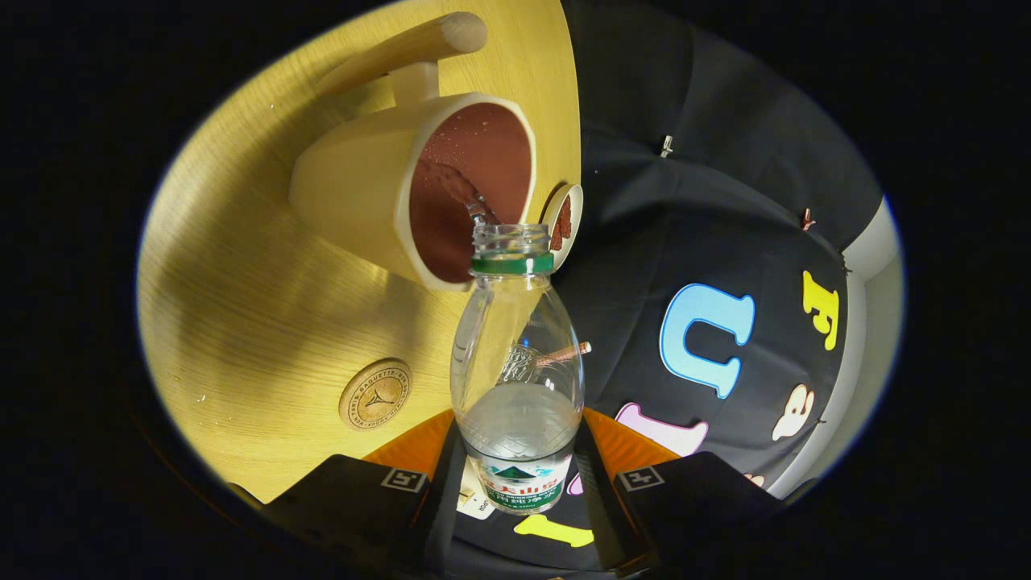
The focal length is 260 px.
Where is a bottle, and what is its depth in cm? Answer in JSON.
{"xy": [517, 365], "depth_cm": 8.9}
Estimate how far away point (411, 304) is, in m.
0.24
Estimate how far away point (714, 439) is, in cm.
47.6
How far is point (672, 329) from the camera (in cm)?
60.8
